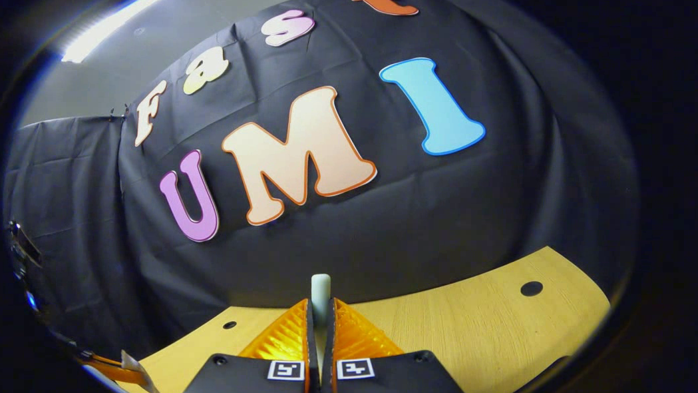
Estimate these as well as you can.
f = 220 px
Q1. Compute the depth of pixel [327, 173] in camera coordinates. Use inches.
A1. About 19.7 in

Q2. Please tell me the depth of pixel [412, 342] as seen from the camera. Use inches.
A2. About 11.2 in

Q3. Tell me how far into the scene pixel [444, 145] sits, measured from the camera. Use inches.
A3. About 17.5 in

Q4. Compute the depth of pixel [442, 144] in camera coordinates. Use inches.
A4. About 17.5 in

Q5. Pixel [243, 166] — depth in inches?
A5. About 20.3 in

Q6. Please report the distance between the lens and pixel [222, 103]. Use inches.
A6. About 19.7 in

